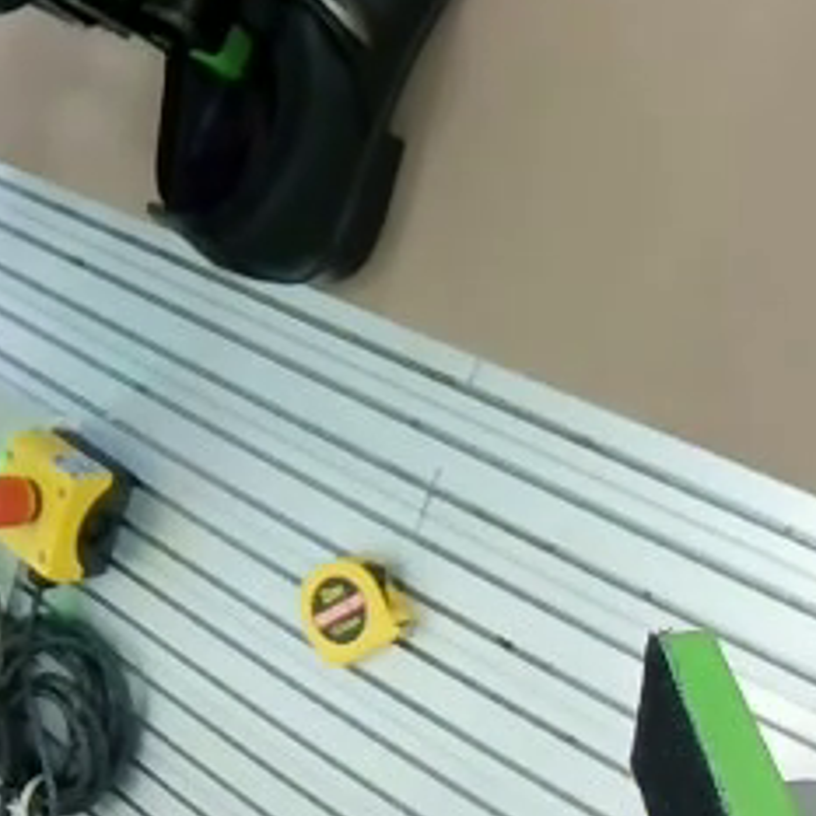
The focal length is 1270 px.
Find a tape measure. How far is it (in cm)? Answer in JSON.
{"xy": [355, 607], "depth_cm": 71.2}
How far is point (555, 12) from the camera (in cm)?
51.8
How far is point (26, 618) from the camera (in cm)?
88.1
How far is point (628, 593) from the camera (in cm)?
62.8
